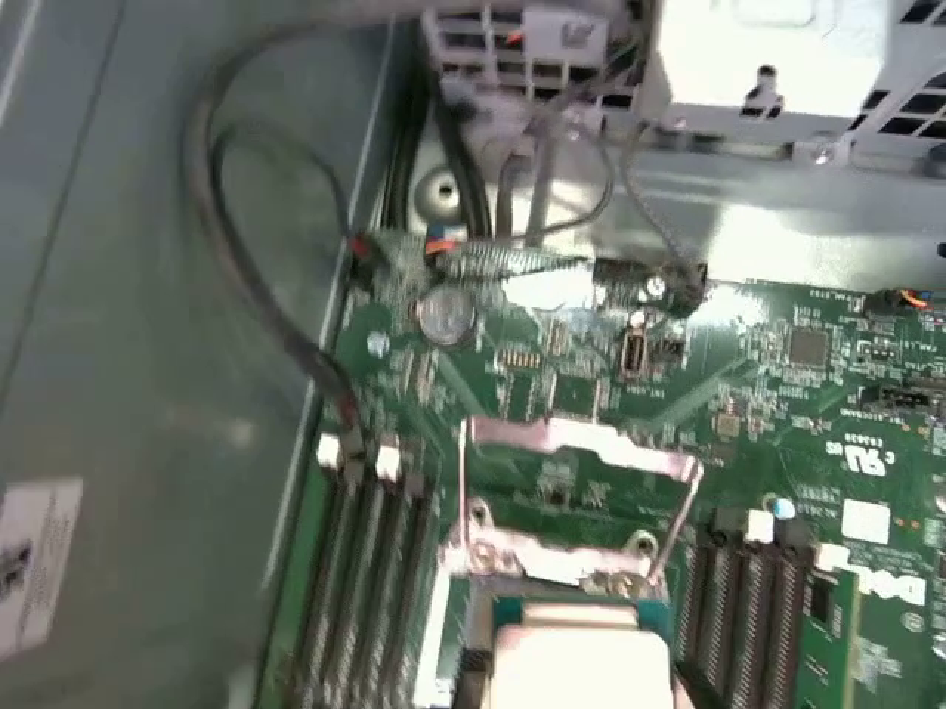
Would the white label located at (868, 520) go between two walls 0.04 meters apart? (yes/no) Yes.
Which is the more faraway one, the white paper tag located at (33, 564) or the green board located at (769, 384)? The green board is further.
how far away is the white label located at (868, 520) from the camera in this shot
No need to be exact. 0.18 meters.
